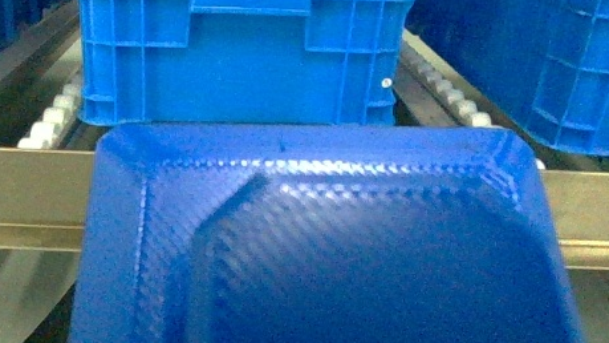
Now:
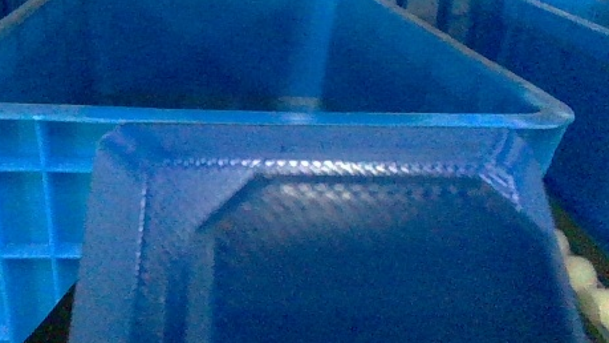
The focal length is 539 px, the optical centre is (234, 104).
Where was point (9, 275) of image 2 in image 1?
[117, 60]
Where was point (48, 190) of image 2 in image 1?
[143, 5]
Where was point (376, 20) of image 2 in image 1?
out of view
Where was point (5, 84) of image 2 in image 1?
out of view
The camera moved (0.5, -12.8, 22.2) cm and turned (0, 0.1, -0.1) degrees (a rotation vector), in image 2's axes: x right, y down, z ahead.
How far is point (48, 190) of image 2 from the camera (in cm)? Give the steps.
In image 1: (143, 5)
Lens distortion: small
Corrected for the turn = (143, 5) rotated by (0, -0.1, 0.1) degrees = (142, 5)
Disparity in y = 5 - 190 = -185 px
Pixels from centre = 5 - 104 = -99 px
Depth = (focal length * move down - pixels from centre * move ahead) / disparity = (539 * (-12.8) - (-99) * 22.2) / (-185) = (-6899.2 - (-2197.8)) / (-185) = -4701.4 / (-185) = 25.4 cm
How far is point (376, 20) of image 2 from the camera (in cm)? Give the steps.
In image 1: out of view, so can't triangulate
Estimated depth ≈ 50.6 cm
